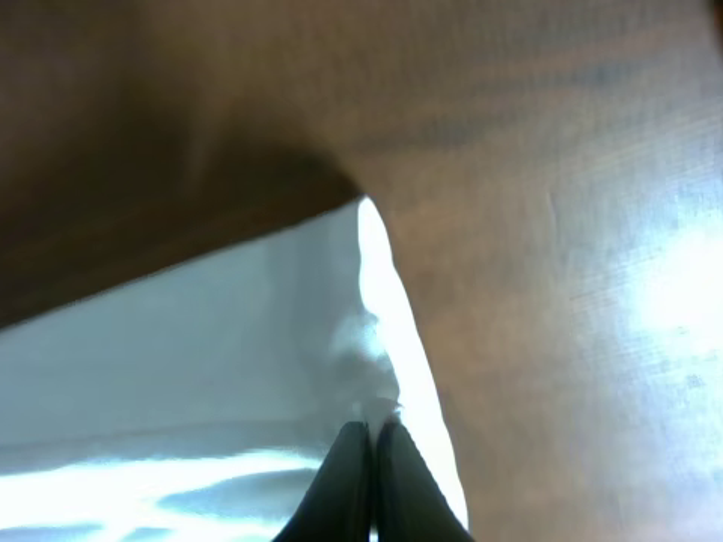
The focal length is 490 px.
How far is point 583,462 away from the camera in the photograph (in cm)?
23.1

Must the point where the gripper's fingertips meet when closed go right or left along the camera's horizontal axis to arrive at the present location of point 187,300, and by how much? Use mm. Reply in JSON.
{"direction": "left", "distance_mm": 76}

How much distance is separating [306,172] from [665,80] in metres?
0.12

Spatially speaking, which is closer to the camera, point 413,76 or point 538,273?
point 413,76

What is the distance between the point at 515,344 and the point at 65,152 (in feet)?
0.64

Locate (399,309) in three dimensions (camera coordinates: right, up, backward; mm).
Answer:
(16, -16, -200)

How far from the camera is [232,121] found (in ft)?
0.58

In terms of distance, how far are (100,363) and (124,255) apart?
5.8cm

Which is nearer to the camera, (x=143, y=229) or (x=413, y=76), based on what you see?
(x=413, y=76)

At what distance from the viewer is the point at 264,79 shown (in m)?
0.17

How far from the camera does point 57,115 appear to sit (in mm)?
182

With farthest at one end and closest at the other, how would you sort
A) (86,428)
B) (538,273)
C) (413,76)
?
(86,428) > (538,273) > (413,76)

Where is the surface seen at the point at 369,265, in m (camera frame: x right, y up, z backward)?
(0.003, 0.002, -0.188)

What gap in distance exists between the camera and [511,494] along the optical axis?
24.5 cm

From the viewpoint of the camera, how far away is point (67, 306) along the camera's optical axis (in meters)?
0.22

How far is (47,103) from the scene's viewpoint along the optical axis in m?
0.18

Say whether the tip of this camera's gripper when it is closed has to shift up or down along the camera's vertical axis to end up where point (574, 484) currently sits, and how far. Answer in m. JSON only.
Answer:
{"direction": "down", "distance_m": 0.071}

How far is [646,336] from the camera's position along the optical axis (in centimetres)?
19.7

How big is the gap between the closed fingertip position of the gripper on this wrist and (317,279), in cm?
10.6

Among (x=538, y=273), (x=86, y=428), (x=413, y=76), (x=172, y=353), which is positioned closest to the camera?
(x=413, y=76)

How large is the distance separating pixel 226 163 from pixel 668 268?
0.17 metres

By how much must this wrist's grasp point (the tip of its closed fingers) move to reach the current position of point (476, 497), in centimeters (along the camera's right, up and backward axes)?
(5.7, -8.2, -15.4)

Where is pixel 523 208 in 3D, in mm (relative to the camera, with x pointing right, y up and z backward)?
(60, 23, -179)

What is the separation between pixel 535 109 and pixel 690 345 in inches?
4.71

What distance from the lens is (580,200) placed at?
6.92 inches

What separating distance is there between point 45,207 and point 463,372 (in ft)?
0.61
